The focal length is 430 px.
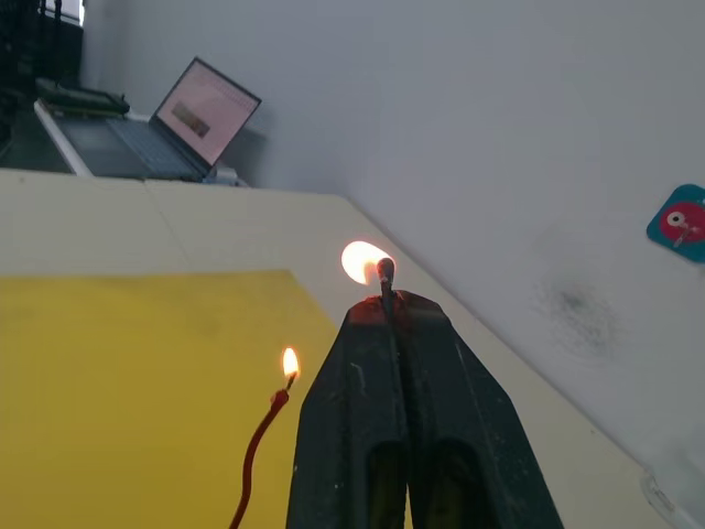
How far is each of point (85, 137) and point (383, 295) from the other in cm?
104.2

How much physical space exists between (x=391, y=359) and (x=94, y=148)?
1.016 metres

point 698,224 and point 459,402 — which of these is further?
point 698,224

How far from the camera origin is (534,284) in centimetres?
63.6

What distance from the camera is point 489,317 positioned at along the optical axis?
0.685m

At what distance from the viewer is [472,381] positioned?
6.8cm

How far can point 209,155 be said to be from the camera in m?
1.026

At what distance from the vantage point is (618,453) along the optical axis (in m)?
0.526

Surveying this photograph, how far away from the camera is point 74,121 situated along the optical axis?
3.108 ft

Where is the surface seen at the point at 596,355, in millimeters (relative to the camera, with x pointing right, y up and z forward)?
(328, -124, 574)

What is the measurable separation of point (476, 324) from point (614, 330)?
178 mm

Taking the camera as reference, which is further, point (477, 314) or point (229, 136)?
point (229, 136)

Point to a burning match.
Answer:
(386,274)

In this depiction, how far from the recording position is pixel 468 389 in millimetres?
66

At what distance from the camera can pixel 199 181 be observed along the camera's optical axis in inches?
38.23

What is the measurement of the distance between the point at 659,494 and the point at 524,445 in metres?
0.593

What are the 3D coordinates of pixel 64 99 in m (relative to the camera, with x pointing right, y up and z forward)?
(-0.659, 0.375, 0.973)

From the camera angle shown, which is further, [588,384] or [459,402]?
[588,384]
